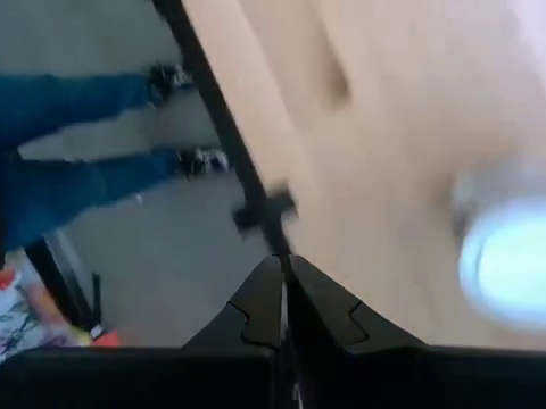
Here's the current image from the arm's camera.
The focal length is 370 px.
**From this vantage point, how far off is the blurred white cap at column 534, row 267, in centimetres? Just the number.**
14.0

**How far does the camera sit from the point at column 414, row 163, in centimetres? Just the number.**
24.7

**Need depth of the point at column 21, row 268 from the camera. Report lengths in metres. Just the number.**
1.550

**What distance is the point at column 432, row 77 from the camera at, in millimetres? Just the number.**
231

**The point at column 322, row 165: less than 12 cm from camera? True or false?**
false

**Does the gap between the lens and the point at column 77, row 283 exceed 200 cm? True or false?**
false

